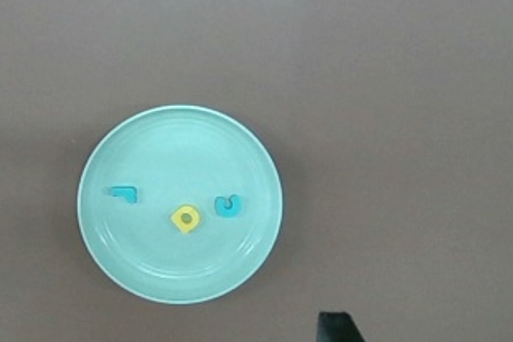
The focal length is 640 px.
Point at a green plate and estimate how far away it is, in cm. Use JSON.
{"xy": [178, 185], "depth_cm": 63.5}
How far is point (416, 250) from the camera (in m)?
0.648
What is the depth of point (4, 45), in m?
0.622
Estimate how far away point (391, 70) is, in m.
0.627
